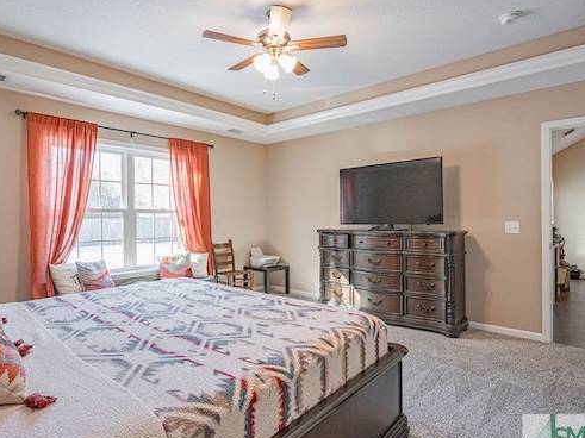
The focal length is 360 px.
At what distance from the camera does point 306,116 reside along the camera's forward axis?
4.91 meters

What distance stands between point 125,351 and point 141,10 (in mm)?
2446

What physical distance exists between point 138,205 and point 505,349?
431cm

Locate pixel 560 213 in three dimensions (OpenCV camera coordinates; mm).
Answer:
(5541, -123, 8007)

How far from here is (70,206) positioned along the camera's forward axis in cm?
368

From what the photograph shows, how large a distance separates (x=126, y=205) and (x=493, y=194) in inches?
168

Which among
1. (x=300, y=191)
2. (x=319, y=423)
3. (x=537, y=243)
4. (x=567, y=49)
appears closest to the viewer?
(x=319, y=423)

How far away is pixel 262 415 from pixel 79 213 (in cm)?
337

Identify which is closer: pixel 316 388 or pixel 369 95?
pixel 316 388

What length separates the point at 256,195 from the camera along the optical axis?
5971 millimetres

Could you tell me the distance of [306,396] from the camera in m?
1.55

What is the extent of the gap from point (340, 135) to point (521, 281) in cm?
283

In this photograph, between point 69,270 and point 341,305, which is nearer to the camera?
point 69,270

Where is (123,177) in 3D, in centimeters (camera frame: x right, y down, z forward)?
(-214, -52, 438)

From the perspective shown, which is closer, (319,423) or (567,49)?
(319,423)

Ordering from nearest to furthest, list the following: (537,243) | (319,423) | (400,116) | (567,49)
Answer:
(319,423)
(567,49)
(537,243)
(400,116)

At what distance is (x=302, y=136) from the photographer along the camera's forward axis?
561cm

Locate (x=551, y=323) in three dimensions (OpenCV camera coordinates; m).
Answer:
(2.52, 1.02, 3.79)

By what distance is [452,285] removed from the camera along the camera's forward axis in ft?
12.8

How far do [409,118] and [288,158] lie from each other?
6.46 feet

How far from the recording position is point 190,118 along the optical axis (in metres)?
4.46

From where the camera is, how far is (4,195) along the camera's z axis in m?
3.30

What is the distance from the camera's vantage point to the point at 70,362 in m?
1.43
